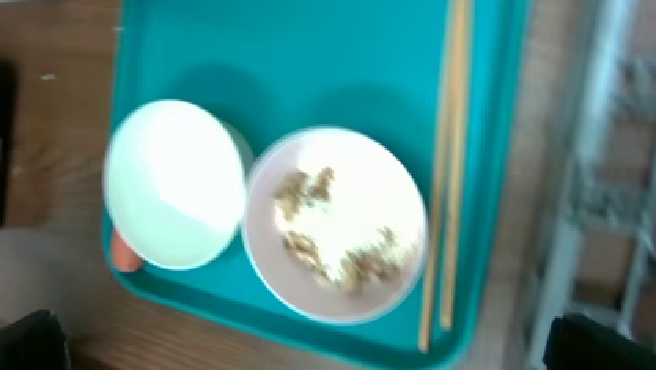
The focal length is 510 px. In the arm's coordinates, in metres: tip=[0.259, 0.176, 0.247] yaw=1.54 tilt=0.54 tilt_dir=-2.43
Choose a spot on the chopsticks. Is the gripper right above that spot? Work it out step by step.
Chopsticks: pixel (452, 142)
Going straight down, the gripper lands at: (453, 193)
Error right in the image: about -0.002 m
Error up in the image: about 0.033 m
Image right, in the arm's axes = (cos(yaw), sin(yaw)) = (cos(1.54), sin(1.54)) = (0.031, 1.000)
Image up, in the arm's axes = (-sin(yaw), cos(yaw)) = (-1.000, 0.031)
Move = error right * image right + error up * image up = -0.002 * (0.031, 1.000) + 0.033 * (-1.000, 0.031) = (-0.033, -0.001) m
New position = tip + move = (0.259, 0.176) + (-0.033, -0.001) = (0.226, 0.175) m
Distance to move = sqrt((-0.033)^2 + (-0.001)^2) = 0.033 m
Lined up (within 0.02 m)? 0.033 >= 0.02, so no
